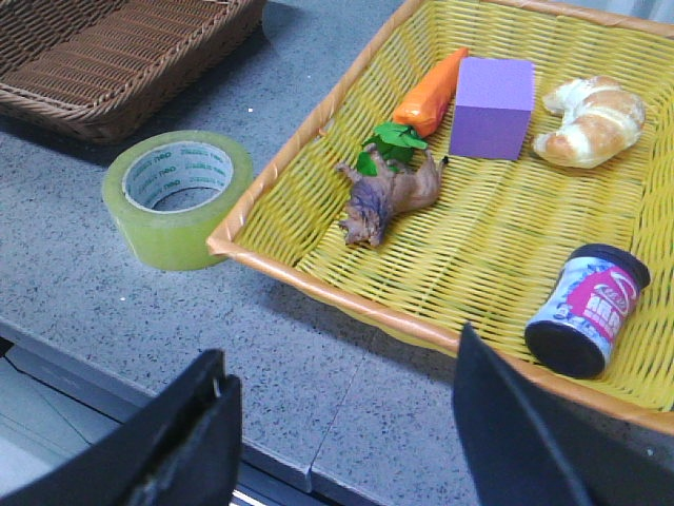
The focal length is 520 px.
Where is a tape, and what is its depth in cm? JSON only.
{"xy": [172, 166], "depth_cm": 43.1}
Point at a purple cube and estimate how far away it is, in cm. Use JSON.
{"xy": [495, 90], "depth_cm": 42.7}
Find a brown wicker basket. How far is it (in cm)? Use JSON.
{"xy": [90, 67], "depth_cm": 56.1}
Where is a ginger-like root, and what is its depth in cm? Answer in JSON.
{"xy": [387, 194], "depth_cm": 38.9}
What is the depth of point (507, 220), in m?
0.42
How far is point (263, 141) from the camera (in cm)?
49.7
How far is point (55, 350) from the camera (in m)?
0.35
